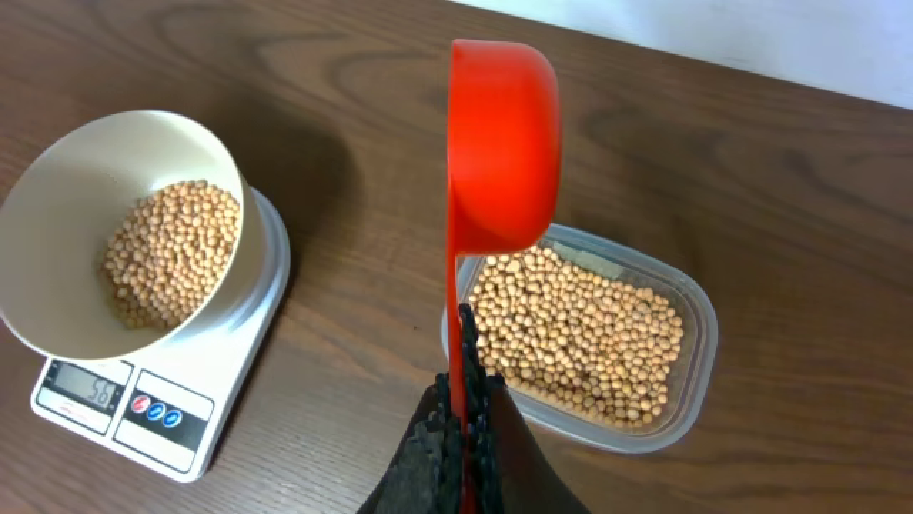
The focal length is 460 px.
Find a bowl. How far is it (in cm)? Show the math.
Position in the image: (140, 150)
Opposite edges: (89, 123), (153, 346)
Size in the image = √((153 − 89)² + (346 − 123)²) = 232 px
Physical size ≈ 15.9 cm
Depth = focal length × physical size / size in the image = 460 × 15.9 / 232 = 31.5 cm
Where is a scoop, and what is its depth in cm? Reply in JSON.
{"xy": [502, 120], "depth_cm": 10.8}
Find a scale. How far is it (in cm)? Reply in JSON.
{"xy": [147, 404], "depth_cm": 34.2}
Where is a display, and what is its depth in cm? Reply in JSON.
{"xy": [74, 380], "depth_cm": 35.3}
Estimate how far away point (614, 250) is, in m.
0.297
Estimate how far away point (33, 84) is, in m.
0.456
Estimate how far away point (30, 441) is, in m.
0.359
